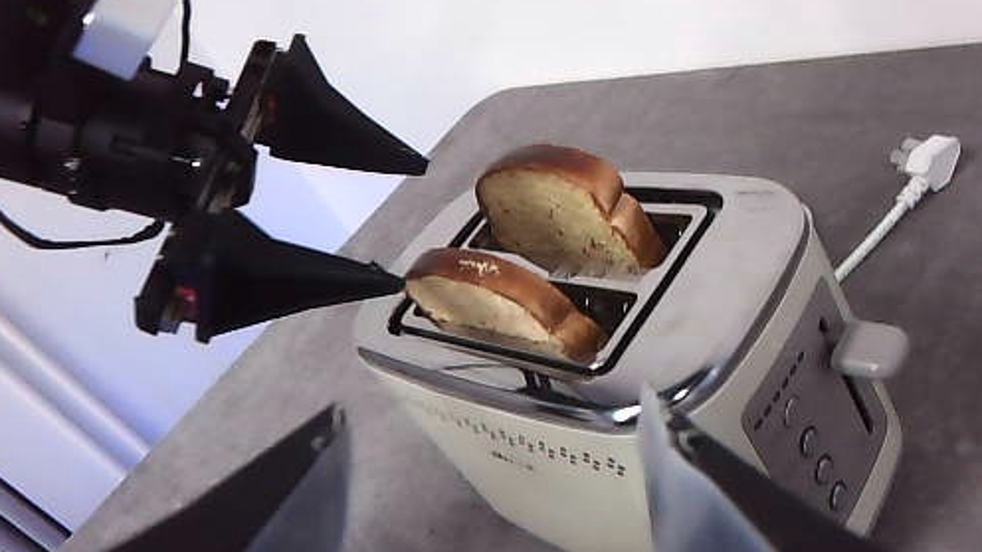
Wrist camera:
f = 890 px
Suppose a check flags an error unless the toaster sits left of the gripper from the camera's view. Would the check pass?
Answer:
no
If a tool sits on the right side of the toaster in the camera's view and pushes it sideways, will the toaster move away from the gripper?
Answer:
no
